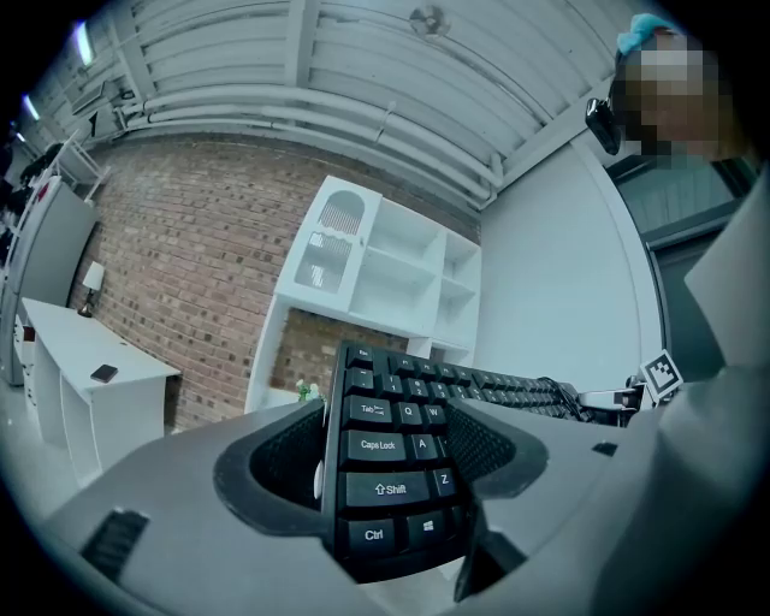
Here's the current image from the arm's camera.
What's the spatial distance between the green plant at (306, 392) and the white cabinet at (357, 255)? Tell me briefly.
The distance is about 648 millimetres.
